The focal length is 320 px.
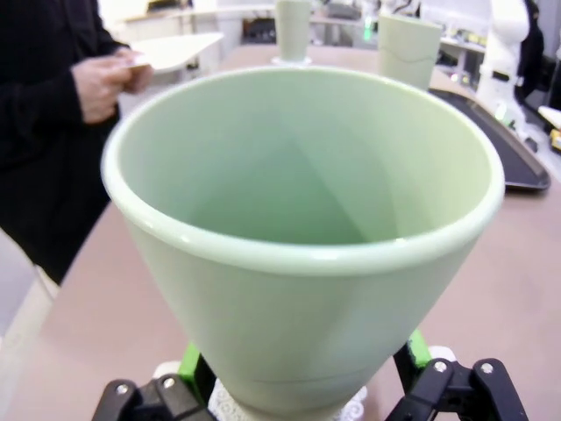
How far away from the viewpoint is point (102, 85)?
1.202 feet

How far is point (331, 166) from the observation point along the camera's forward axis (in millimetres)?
114

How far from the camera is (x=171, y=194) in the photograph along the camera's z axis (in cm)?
9.0

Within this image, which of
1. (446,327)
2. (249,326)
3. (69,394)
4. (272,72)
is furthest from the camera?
(446,327)

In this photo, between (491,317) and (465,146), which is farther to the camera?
(491,317)

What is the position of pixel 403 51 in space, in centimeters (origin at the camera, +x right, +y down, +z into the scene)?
(15.8, -20.3, 33.1)

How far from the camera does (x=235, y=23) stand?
313.7 centimetres

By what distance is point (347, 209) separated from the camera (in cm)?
12.1

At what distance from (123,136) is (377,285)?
62mm

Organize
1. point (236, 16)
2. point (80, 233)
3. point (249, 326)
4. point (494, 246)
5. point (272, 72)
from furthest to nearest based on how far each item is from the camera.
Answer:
point (236, 16) → point (80, 233) → point (494, 246) → point (272, 72) → point (249, 326)

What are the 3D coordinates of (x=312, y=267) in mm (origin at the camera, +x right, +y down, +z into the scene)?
(5, 7, 41)

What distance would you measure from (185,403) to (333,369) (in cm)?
4.3

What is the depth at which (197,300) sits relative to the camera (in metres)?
0.055

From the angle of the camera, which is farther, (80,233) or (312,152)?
(80,233)

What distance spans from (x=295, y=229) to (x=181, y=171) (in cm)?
5.7

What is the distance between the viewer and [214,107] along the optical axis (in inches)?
3.70

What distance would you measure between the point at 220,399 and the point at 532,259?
12.19 inches

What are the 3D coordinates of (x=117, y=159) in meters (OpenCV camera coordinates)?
(-0.033, -0.012, 0.060)

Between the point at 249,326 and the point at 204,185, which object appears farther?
the point at 204,185

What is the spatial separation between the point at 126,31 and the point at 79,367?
4.221 metres

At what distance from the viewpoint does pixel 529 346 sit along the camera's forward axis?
0.554ft

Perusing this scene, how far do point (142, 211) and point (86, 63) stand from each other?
0.445m

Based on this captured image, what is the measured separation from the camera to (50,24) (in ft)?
1.047
